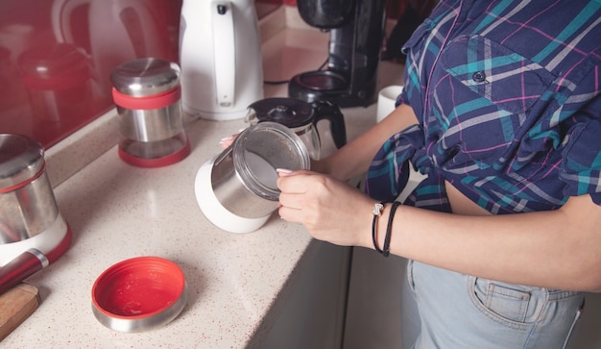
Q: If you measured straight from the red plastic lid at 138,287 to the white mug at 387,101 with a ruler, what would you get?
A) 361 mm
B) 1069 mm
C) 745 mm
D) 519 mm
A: D
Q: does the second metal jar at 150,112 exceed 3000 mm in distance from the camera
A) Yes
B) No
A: B
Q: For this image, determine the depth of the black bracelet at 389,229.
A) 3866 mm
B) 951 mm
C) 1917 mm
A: B
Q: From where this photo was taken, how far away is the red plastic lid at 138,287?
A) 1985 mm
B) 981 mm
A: B
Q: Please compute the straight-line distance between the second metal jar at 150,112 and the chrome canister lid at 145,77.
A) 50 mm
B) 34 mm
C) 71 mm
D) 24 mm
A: A
